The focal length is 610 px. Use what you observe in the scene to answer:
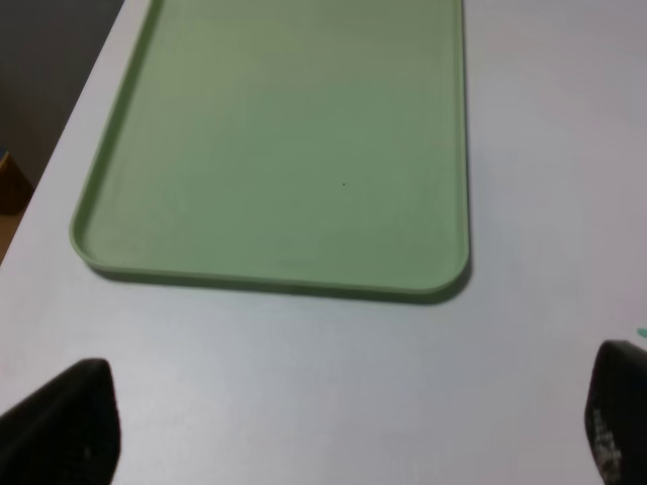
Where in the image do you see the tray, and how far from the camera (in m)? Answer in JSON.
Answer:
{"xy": [283, 131], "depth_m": 0.466}

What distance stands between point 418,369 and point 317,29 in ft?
1.018

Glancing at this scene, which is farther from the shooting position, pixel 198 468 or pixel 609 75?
pixel 609 75

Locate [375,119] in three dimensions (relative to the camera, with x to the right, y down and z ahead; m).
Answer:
(0.041, -0.093, 0.472)

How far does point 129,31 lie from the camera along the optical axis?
0.532 meters

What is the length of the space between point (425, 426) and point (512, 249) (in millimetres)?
136

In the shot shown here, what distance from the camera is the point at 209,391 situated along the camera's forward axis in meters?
0.360

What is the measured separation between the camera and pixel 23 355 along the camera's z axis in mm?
373

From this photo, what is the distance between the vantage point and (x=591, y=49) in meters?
0.516

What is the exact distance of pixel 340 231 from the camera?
417 millimetres

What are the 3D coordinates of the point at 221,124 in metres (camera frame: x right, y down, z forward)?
(-0.076, -0.089, 0.471)

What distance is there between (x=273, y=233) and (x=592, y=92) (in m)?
0.280

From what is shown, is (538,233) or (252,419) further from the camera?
(538,233)

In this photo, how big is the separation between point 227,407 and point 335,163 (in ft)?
0.626

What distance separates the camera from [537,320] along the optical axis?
1.257 ft

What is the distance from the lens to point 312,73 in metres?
0.500

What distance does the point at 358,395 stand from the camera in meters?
0.358

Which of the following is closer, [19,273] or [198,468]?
[198,468]
